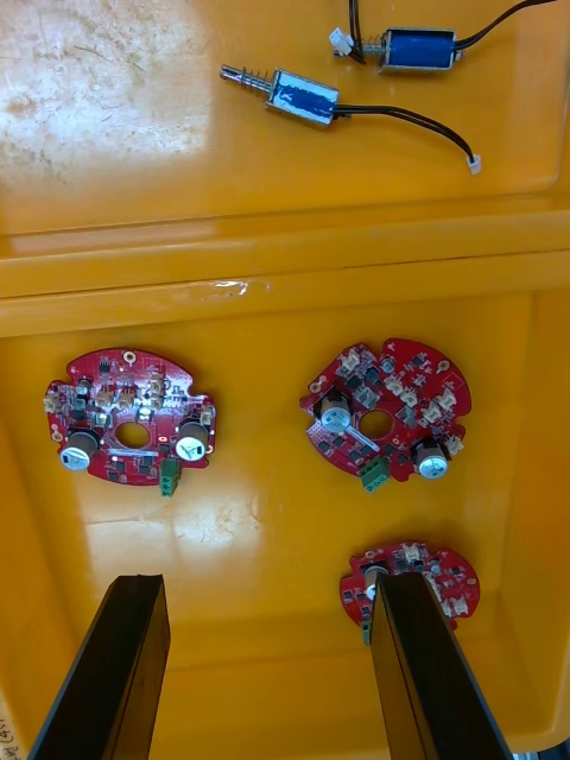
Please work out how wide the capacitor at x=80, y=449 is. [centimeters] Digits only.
1.4
